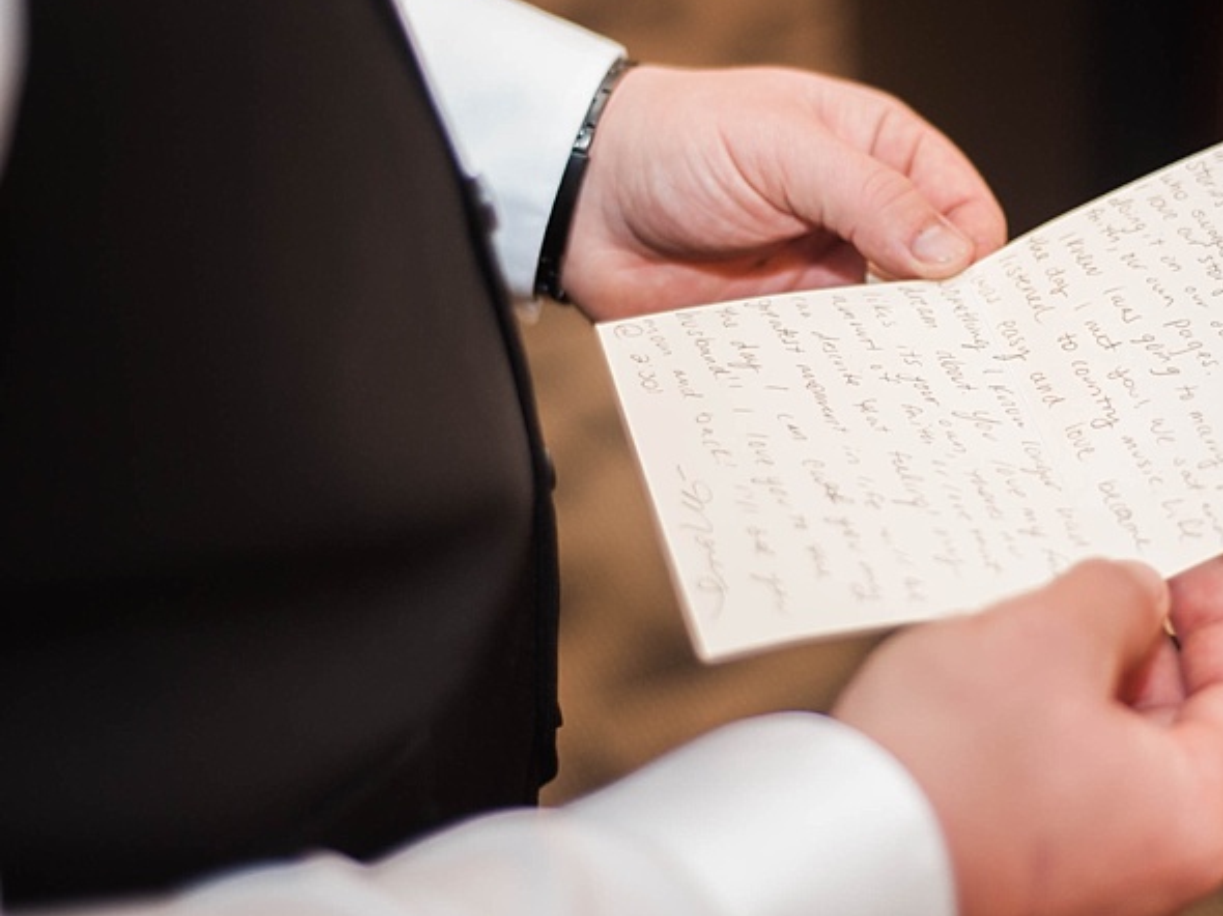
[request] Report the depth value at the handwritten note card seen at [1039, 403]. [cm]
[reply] Roughly 62.1 cm.
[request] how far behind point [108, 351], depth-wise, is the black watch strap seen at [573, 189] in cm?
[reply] Roughly 18.6 cm.
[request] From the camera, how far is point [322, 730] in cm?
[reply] Roughly 55.1 cm.
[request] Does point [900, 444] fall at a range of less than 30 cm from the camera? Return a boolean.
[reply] False
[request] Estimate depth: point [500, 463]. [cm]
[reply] Roughly 58.0 cm.
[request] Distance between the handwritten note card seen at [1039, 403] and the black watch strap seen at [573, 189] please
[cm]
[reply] Roughly 15.7 cm.
